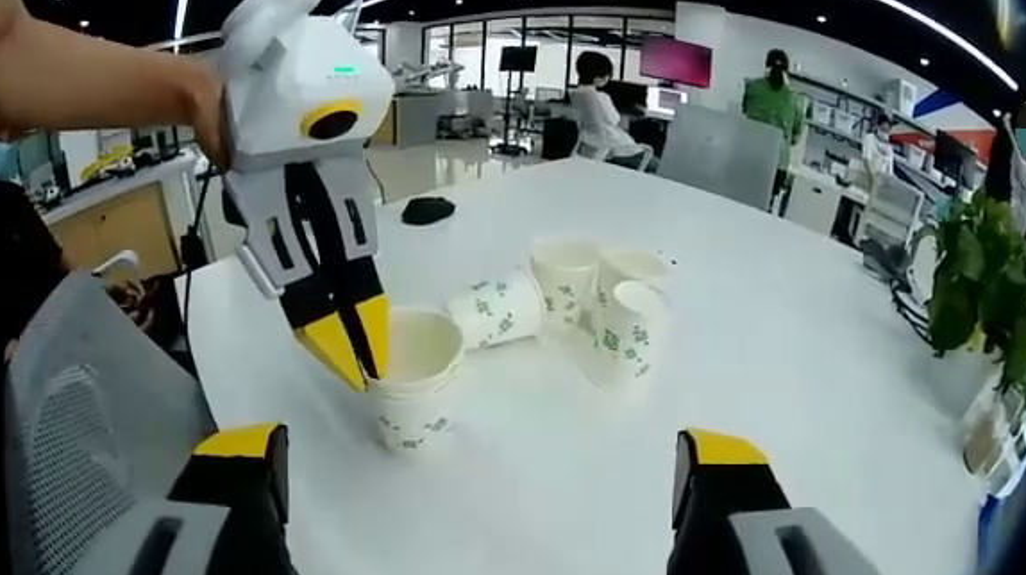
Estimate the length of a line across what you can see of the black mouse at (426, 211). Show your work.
Actual size ≈ 8.8 cm
Endpoints: (403, 211), (453, 211)
Apparent size = 453 - 403 = 50 px
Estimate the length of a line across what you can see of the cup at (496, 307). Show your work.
Actual size ≈ 5.9 cm
Endpoints: (487, 282), (508, 340)
Apparent size = √((508 - 487)² + (340 - 282)²) = 62 px
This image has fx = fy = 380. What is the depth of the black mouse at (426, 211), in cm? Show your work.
Distance = focal length · actual size / apparent size = 380 · 8.8 / 50 = 66.9 cm
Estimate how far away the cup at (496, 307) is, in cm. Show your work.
Distance = focal length · actual size / apparent size = 380 · 5.9 / 62 = 36.2 cm
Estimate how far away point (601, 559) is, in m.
0.170
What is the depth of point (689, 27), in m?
3.792
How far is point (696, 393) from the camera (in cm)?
29.9
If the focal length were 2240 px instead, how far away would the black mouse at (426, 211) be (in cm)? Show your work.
Distance = focal length · actual size / apparent size = 2240 · 8.8 / 50 = 394.2 cm
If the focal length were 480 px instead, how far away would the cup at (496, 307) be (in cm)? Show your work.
Distance = focal length · actual size / apparent size = 480 · 5.9 / 62 = 45.7 cm
